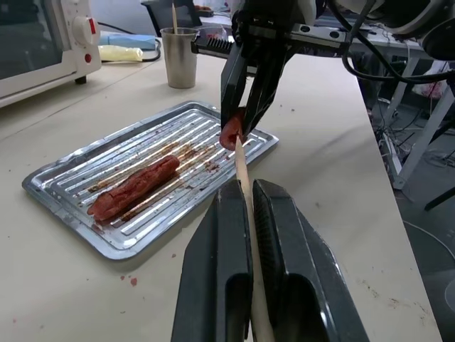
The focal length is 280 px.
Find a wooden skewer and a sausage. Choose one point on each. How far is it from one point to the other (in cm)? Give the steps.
Wooden skewer: pixel (263, 331), depth ~ 6.3 cm
Sausage: pixel (111, 202), depth ~ 21.2 cm
Difference in the image plane ~ 9.7 cm
Depth difference = 21.2 - 6.3 = 14.9 cm
Distance = sqrt(difference in the image plane**2 + depth difference**2) = sqrt(9.7**2 + 14.9**2) = 17.8 cm
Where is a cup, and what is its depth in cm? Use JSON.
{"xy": [180, 60], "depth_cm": 45.2}
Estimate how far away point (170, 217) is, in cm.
21.2
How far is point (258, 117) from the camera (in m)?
0.18
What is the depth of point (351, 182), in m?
0.27
